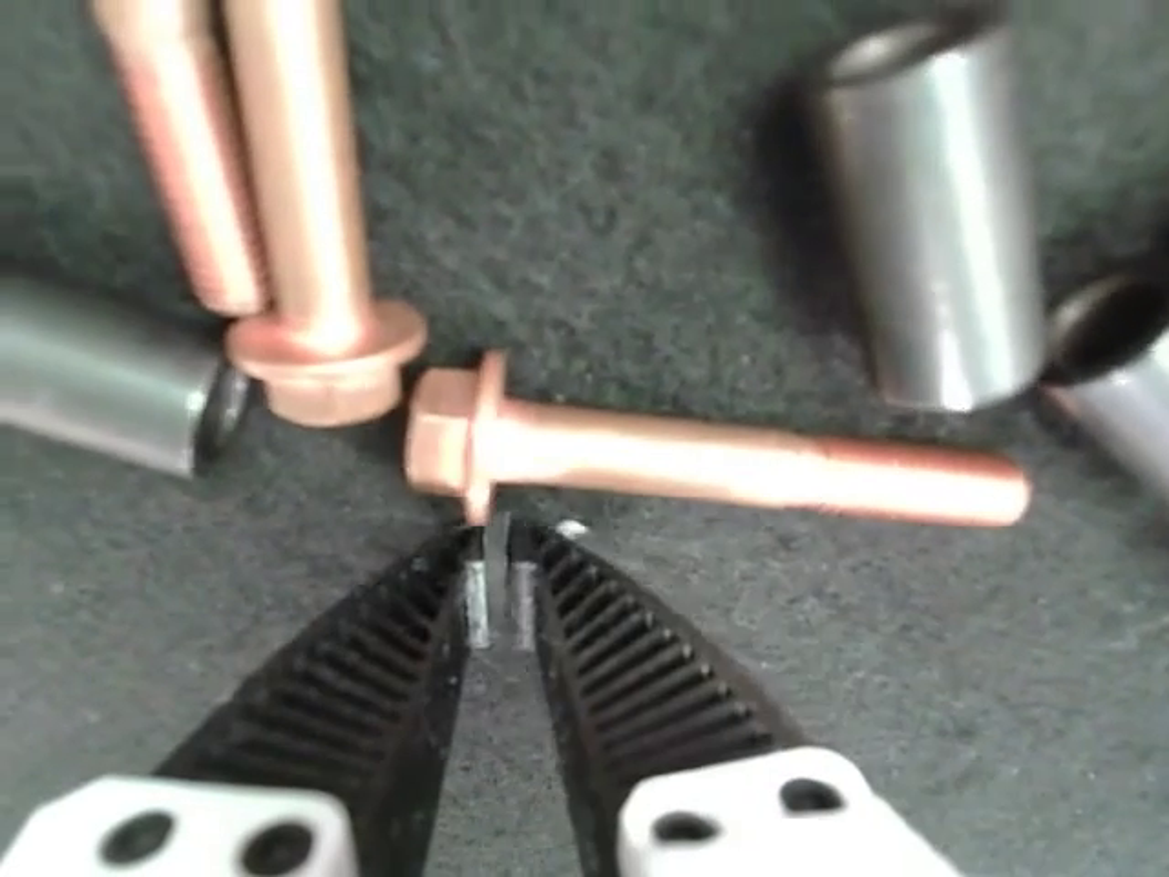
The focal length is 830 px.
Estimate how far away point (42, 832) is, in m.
0.07
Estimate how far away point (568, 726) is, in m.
0.10
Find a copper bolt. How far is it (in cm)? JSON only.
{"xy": [165, 50], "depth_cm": 9.9}
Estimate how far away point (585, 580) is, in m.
0.12
